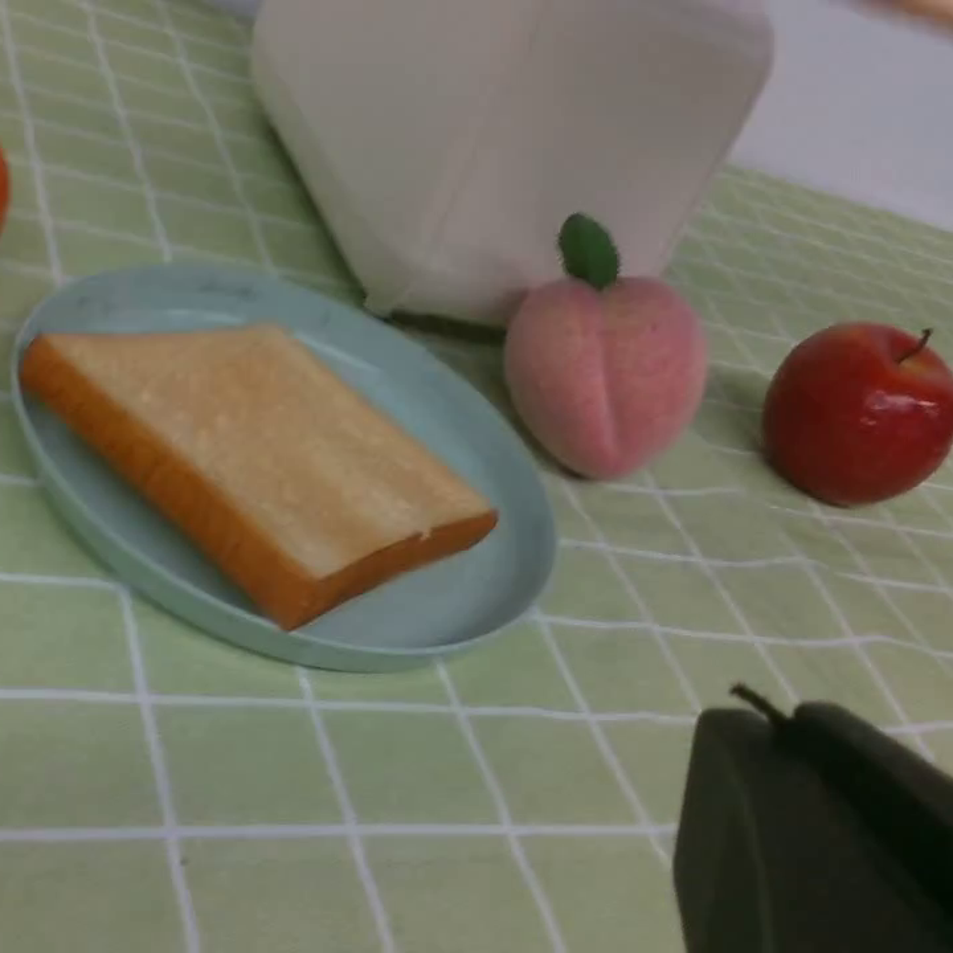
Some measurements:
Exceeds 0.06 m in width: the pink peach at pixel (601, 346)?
Yes.
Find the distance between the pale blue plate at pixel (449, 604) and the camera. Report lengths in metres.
0.382 m.
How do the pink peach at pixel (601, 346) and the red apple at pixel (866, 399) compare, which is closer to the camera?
The pink peach.
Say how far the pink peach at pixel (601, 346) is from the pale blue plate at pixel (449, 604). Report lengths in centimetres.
12.9 cm.
